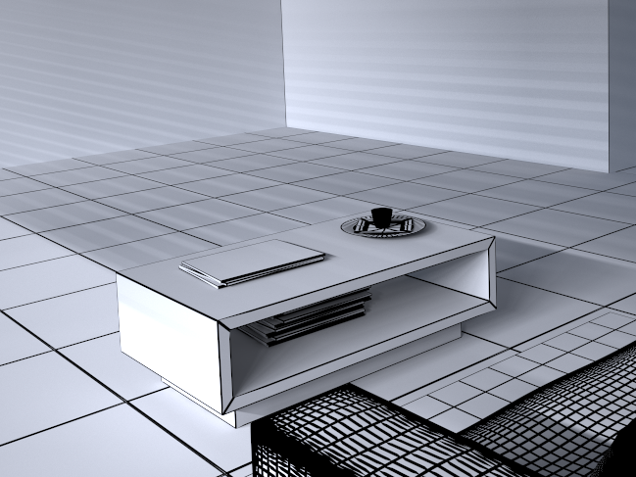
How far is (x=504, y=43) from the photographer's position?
657cm

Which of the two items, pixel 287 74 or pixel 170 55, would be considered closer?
pixel 170 55

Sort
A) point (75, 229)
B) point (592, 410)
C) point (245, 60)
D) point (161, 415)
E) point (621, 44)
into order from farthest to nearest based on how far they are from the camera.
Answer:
point (245, 60) > point (621, 44) > point (75, 229) > point (161, 415) > point (592, 410)

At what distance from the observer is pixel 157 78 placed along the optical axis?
8045 millimetres

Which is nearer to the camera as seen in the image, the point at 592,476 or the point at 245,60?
the point at 592,476

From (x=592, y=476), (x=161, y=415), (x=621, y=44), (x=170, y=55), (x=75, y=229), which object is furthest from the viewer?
(x=170, y=55)

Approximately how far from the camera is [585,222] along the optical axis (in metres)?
4.83

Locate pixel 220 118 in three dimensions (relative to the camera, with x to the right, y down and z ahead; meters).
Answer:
(-0.97, -1.19, 8.55)

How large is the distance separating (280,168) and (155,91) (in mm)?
1962

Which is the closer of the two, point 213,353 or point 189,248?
point 213,353

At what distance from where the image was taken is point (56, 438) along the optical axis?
2756 mm

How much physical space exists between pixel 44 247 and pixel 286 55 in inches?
179

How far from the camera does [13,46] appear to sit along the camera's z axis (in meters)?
7.18

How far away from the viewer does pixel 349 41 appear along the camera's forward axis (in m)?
8.00

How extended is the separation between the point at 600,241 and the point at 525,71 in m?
2.38

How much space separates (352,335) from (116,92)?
5.44 metres

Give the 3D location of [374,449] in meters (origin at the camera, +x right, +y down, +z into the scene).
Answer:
(0.09, 0.33, 1.47)

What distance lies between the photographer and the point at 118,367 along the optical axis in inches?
127

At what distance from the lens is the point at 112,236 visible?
5.02 metres

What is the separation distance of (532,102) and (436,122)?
106cm

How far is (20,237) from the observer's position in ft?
16.7

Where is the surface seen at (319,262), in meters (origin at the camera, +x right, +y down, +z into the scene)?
(0.01, 0.08, 3.01)

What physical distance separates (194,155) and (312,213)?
253cm
